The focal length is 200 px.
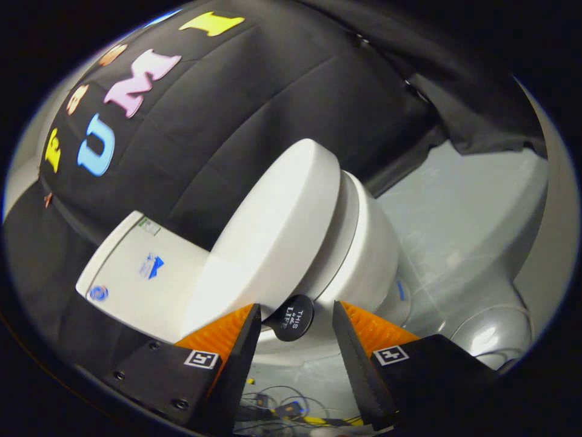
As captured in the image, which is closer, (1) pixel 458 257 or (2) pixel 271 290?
(2) pixel 271 290

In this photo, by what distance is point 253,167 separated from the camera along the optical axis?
716 mm

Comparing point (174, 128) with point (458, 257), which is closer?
point (458, 257)

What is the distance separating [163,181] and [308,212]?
77.3cm

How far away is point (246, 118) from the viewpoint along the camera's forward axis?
1.978 feet

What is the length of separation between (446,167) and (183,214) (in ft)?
3.86

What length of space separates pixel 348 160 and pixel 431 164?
0.42 meters

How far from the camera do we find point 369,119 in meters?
0.65

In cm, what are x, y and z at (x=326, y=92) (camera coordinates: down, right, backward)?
(-54.2, 12.9, -57.4)

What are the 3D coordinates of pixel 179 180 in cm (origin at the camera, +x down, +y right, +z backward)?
(-17.9, -45.4, -69.1)

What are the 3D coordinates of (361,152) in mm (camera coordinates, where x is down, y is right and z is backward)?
(-317, 294, -738)

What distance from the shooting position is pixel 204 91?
50.4 centimetres

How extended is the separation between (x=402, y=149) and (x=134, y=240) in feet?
3.70

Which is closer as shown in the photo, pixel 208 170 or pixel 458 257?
pixel 458 257

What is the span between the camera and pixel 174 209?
2.484ft

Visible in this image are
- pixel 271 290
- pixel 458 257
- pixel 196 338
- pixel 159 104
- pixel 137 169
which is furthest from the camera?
pixel 137 169

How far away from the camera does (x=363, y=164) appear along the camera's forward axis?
77.1 cm

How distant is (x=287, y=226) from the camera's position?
0.496 feet

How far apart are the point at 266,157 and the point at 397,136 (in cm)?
58.7

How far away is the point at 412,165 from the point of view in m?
0.76

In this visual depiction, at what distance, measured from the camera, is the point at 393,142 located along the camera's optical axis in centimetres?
72.2

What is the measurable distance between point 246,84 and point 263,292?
73.4 cm

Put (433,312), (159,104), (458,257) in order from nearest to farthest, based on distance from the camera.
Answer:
(433,312) → (458,257) → (159,104)
